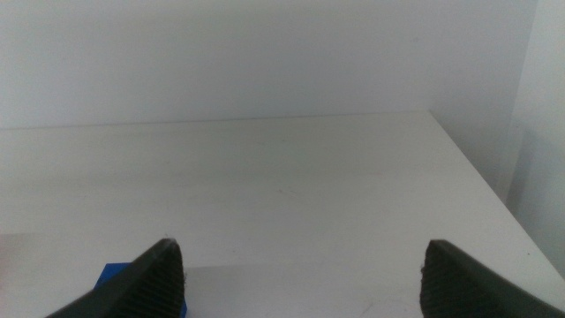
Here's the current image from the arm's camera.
Ranking the surface at (274, 200) and the surface at (306, 101) by depth, the farther comes out as the surface at (306, 101).
Measured from the camera, the surface at (74, 204) is 46.4 cm away.
Comparing how far the surface at (233, 182) and the surface at (247, 117) are from the camera, the farther is the surface at (247, 117).
The photo places the surface at (485, 108) at a depth of 66.4 cm.
